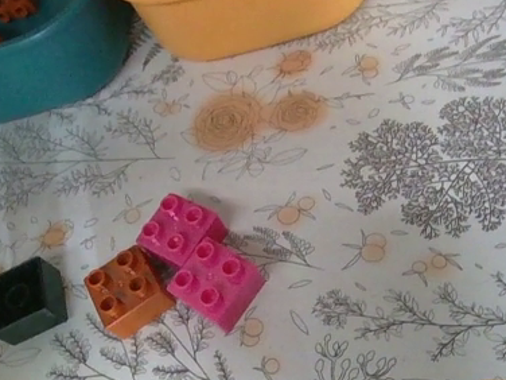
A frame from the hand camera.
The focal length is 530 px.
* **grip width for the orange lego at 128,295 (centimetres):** 3
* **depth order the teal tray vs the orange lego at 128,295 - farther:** teal tray
